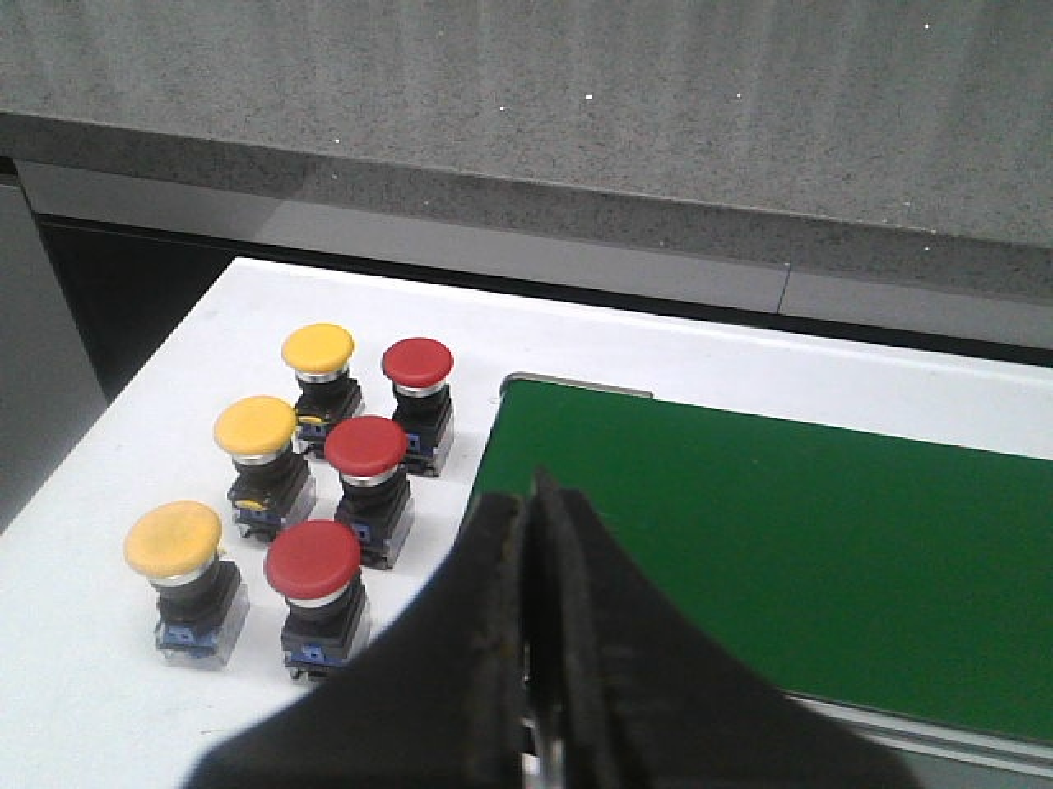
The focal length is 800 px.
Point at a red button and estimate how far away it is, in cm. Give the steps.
Location: (313, 559)
Edge pixels: (265, 559), (359, 559)
Span in pixels = 359 - 265 = 94 px
Actual span ≈ 3.8 cm
Distance from the camera = focal length · actual span / span in pixels = 800 · 3.8 / 94 = 32.3 cm
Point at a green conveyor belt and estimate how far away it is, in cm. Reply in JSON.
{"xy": [872, 567], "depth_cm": 34.5}
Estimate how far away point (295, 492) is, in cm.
41.7
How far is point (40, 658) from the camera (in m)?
0.37
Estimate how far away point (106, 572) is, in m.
0.41
